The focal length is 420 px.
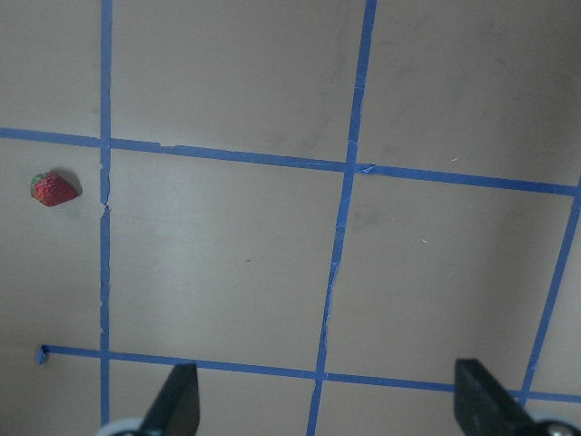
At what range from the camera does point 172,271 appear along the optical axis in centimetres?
44.6

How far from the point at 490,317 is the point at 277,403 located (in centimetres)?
25.8

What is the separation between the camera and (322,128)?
40.9 centimetres

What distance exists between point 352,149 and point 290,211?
0.287ft

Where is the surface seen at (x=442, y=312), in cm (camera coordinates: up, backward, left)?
(-10.0, -45.7, -16.3)

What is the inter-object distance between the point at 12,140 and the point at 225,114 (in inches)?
8.39

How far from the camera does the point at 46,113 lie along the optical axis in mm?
407

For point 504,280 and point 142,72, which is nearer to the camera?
point 142,72

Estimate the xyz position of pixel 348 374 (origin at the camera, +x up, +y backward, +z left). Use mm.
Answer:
(-175, -477, -64)

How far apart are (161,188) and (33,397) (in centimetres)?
29.8

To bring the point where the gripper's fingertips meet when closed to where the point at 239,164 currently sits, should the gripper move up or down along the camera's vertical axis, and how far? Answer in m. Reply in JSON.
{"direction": "up", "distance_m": 0.112}

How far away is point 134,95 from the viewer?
0.403m

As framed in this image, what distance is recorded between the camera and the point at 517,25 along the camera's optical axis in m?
0.385

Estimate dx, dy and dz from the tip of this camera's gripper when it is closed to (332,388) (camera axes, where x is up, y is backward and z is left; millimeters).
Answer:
(-135, -321, -34)

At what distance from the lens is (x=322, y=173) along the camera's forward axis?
42.0 cm

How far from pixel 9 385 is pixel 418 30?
58.1 centimetres

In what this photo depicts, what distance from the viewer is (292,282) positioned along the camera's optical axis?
0.449 meters

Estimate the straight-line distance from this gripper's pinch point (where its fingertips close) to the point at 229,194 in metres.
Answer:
0.288

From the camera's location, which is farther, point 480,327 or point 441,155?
point 480,327

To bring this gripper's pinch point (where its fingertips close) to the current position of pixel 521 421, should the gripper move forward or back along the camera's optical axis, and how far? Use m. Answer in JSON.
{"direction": "back", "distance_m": 0.051}

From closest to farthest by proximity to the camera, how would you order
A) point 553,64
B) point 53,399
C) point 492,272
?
point 553,64, point 492,272, point 53,399

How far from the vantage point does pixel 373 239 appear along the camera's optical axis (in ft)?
1.433

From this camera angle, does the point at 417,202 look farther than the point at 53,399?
No

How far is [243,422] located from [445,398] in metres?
0.235

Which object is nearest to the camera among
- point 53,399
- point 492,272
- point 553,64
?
point 553,64

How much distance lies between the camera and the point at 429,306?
0.455 m

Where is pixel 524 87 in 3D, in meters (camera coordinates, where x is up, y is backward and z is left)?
(0.125, -0.398, -0.220)
